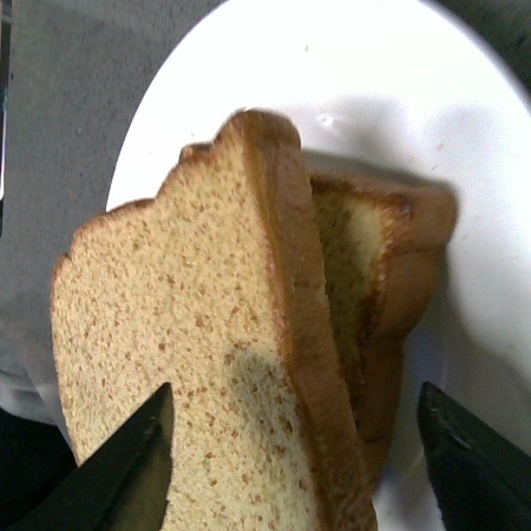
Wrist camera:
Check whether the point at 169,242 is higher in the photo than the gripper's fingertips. yes
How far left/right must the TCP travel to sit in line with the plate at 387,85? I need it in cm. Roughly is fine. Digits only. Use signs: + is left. -3
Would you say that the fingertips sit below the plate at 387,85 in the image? yes
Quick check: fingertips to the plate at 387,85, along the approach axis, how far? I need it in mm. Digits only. 53
